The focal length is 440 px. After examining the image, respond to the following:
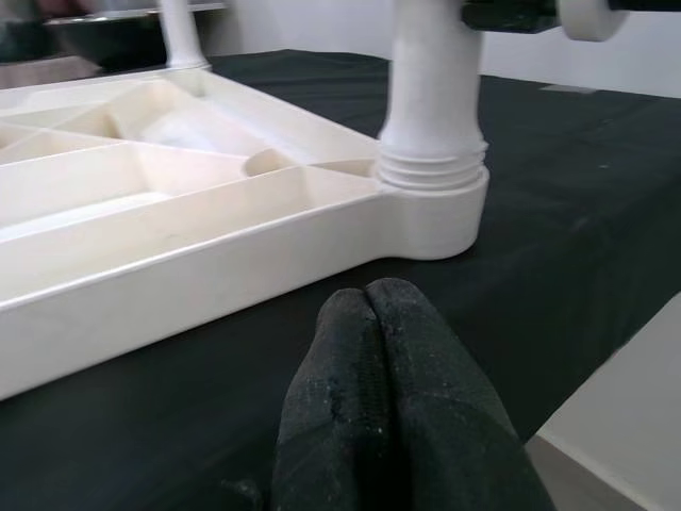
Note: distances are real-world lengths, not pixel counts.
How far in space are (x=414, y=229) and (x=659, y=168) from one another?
0.754ft

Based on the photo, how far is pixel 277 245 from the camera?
0.190 metres

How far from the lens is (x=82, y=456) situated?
152 mm

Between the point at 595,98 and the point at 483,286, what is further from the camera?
the point at 595,98

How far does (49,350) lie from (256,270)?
0.083 m

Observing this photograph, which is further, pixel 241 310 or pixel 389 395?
pixel 241 310

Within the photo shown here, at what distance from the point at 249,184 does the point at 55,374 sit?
5.01 inches

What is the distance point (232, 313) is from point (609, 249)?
212 mm

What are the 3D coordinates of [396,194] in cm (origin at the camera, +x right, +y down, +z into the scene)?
(2.3, -3.0, 20.4)

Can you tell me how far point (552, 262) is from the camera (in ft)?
0.730

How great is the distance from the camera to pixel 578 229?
0.243 meters

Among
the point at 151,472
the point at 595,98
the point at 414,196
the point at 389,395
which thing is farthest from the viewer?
the point at 595,98

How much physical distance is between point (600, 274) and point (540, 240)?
0.151ft

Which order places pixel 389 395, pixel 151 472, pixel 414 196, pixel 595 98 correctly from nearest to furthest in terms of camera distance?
pixel 389 395 < pixel 151 472 < pixel 414 196 < pixel 595 98

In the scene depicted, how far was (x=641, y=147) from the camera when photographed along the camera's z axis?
35.7 cm

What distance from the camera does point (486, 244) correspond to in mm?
232

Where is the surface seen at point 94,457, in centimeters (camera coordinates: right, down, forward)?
(-8.9, 7.0, 15.2)

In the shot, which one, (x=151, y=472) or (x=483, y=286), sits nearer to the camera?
(x=151, y=472)

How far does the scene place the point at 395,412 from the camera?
0.204 ft

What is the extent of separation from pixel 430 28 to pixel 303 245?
0.104 meters

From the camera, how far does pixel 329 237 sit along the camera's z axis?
19.8 centimetres

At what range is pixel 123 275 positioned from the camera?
16.2 cm

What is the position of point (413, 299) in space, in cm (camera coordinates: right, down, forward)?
(1.3, 0.8, 8.7)
